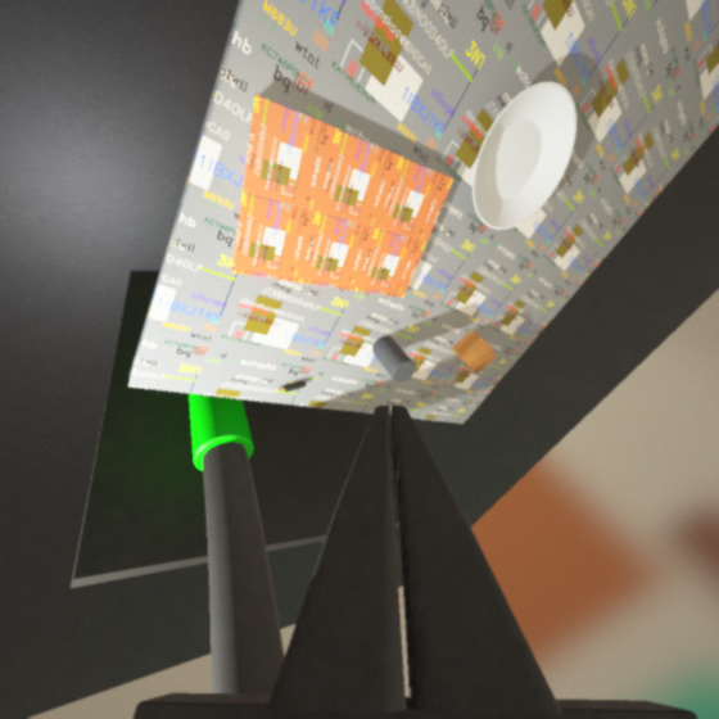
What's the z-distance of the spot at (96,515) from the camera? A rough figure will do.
Roughly 466 mm.
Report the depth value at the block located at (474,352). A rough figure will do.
Roughly 611 mm.
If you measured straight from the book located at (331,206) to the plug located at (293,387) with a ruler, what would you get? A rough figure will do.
Roughly 272 mm.
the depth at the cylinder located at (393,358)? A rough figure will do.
Roughly 505 mm.
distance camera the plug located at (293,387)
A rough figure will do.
Roughly 515 mm.
